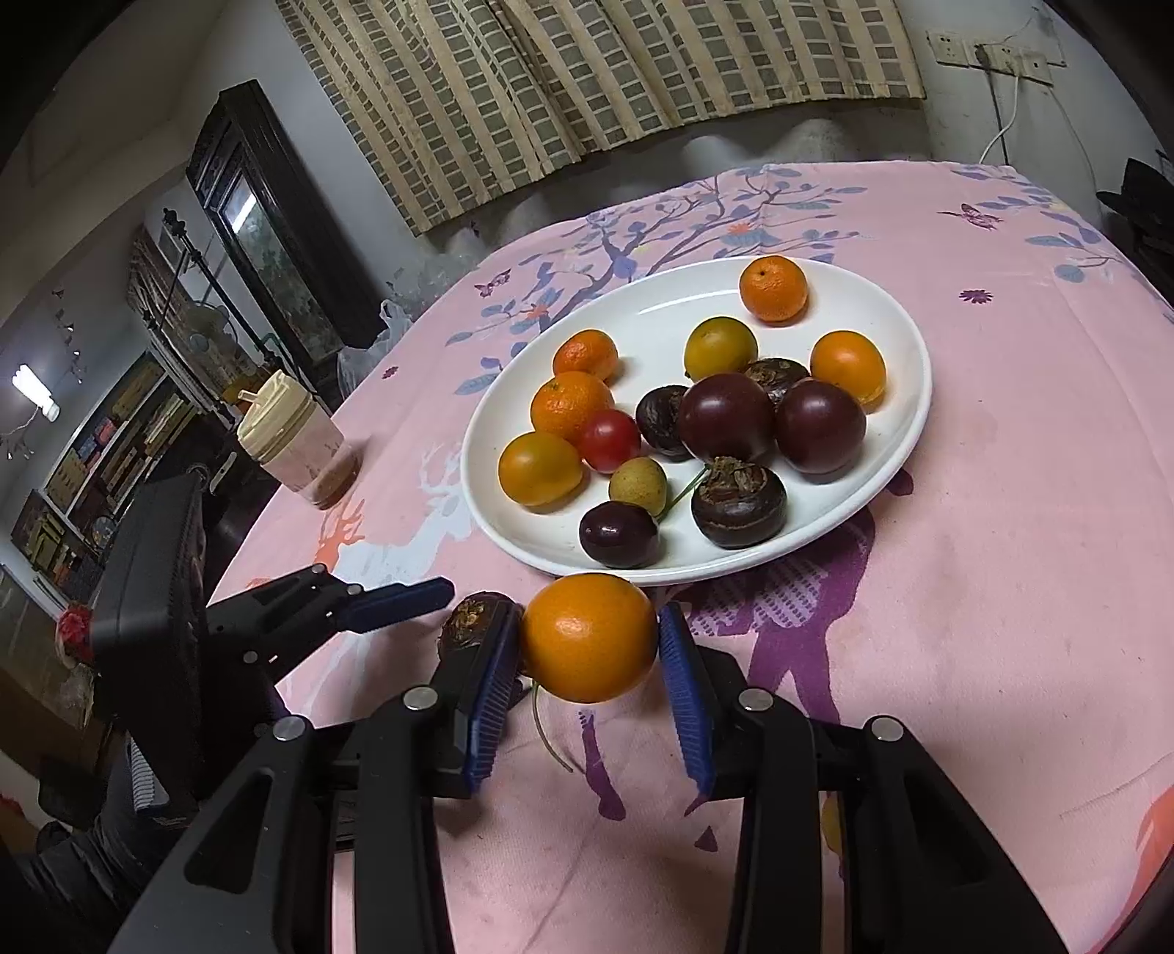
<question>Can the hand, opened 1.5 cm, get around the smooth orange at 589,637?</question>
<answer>No.</answer>
